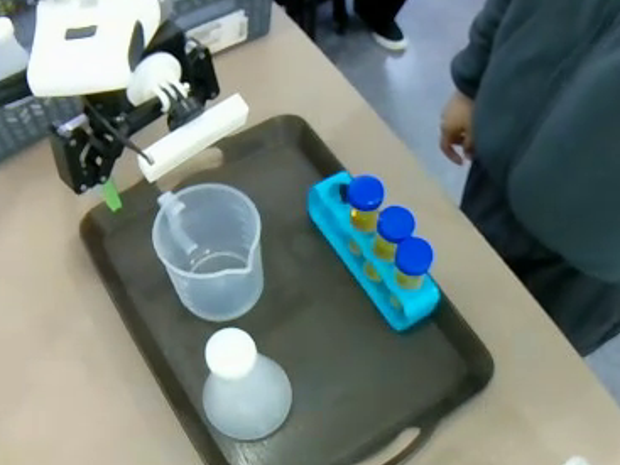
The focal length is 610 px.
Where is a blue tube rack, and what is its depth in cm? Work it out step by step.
Pixel: (404, 306)
Edge pixels: (321, 182), (423, 319)
Size in pixels = sqrt((423 - 321)**2 + (319 - 182)**2) = 171 px
Real size ~ 17.3 cm
Distance from the camera = focal length * real size / size in pixels = 610 * 17.3 / 171 = 61.7 cm
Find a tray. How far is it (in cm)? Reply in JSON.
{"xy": [370, 382], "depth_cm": 59.8}
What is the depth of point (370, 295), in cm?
62.2
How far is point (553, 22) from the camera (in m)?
0.564
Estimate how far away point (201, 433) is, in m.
0.547
